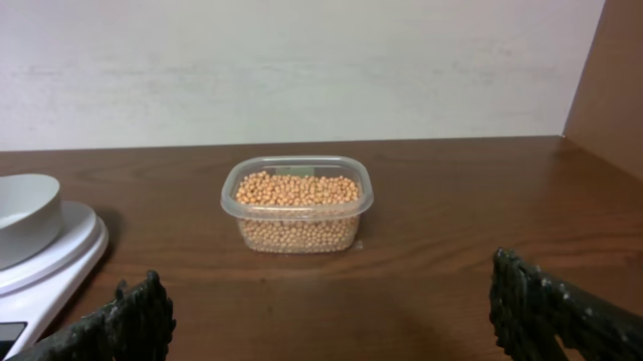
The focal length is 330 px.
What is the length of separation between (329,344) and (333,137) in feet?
1.38

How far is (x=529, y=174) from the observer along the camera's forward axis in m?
0.52

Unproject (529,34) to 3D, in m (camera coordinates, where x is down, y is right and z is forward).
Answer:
(-0.246, 0.361, 0.550)

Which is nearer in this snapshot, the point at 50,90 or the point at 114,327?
the point at 114,327

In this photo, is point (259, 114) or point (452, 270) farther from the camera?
point (259, 114)

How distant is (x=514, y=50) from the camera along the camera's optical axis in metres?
0.56

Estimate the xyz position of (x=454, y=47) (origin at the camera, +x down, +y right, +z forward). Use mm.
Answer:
(-226, 234, 557)

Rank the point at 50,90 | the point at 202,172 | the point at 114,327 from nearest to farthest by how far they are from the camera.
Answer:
the point at 114,327
the point at 202,172
the point at 50,90

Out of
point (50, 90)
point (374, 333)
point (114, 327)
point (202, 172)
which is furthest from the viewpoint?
point (50, 90)

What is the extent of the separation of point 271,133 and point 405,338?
445mm

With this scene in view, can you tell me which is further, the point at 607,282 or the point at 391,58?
the point at 391,58

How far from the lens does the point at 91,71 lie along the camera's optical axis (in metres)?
0.56

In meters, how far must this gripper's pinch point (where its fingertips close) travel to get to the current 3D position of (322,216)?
0.22

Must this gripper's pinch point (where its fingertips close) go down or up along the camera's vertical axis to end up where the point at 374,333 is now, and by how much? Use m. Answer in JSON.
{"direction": "down", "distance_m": 0.097}

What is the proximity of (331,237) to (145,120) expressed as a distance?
1.498ft

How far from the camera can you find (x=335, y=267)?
0.34 m

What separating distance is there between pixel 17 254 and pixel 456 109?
25.68 inches

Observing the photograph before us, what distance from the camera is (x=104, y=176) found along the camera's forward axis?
1.698 feet

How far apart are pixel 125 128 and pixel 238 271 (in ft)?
1.42

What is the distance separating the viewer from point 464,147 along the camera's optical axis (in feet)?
1.99

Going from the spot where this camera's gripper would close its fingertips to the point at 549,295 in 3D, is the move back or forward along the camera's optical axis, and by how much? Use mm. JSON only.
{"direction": "back", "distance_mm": 25}

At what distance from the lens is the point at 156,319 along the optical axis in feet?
0.31

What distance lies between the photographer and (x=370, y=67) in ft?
1.87

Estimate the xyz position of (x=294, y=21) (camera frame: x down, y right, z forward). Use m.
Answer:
(-0.258, -0.038, 0.531)

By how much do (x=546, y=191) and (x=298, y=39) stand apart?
17.71 inches

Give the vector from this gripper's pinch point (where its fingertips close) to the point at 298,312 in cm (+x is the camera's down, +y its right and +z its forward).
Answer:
(8.7, -1.7, 20.1)

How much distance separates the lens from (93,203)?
0.45 meters
